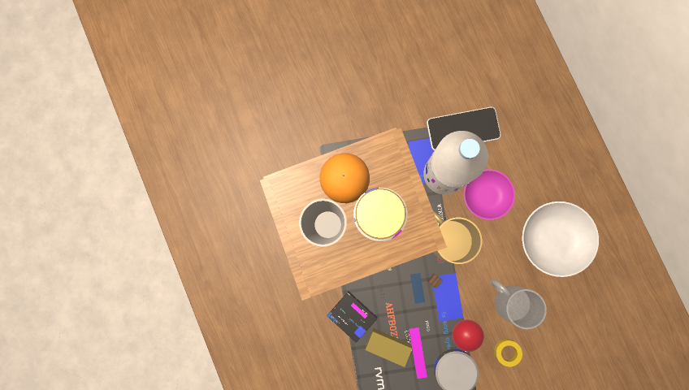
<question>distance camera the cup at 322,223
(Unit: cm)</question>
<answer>~87.5 cm</answer>
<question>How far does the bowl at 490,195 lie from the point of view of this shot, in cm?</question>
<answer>~114.7 cm</answer>
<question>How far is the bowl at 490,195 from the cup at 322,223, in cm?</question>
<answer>~43.7 cm</answer>
